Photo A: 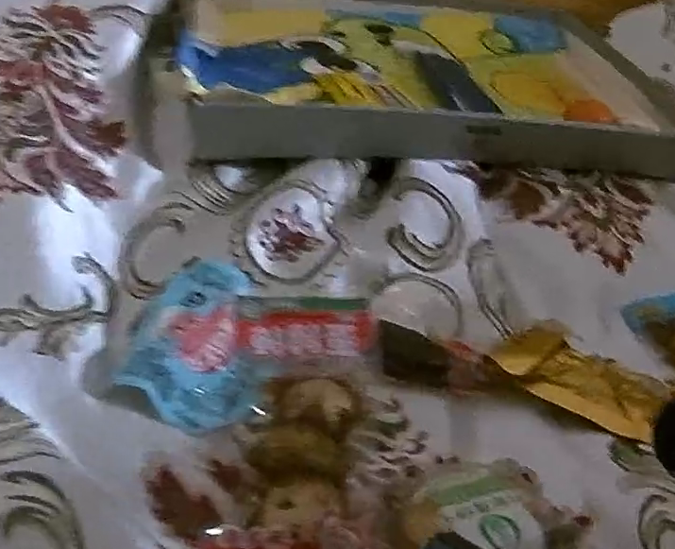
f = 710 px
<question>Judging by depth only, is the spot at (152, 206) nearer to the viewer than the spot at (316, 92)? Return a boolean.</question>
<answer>true</answer>
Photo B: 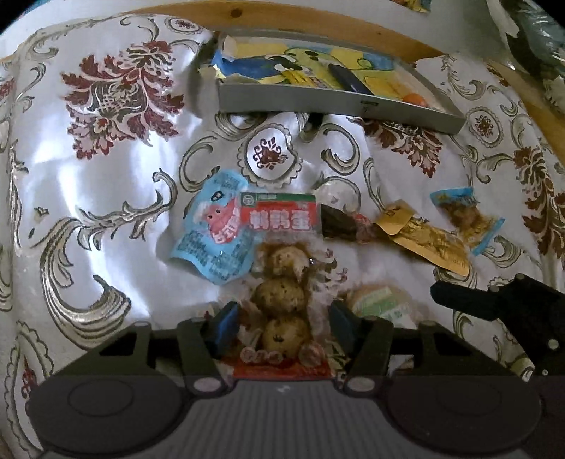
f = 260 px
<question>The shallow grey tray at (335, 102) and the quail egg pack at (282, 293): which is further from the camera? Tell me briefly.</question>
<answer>The shallow grey tray is further.</answer>
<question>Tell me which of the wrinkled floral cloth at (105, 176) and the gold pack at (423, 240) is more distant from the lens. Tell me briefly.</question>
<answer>The gold pack is farther.</answer>
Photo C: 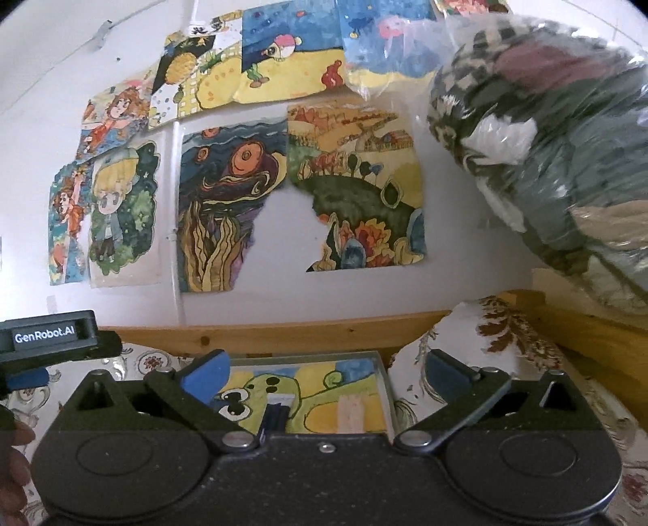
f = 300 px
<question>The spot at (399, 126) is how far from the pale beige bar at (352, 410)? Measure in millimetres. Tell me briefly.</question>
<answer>roughly 546 mm</answer>
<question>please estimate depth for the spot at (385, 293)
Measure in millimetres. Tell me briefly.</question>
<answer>About 595 mm.</answer>
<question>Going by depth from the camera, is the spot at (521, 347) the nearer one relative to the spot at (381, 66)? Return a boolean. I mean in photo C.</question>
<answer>true</answer>
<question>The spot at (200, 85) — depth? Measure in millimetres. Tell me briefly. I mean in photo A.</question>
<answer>396 mm or so.</answer>
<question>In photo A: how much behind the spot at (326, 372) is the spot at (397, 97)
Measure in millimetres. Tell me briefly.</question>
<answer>The gap is 160 mm.</answer>
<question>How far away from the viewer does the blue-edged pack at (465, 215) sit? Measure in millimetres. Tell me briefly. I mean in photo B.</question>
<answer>Looks like 251 mm.</answer>
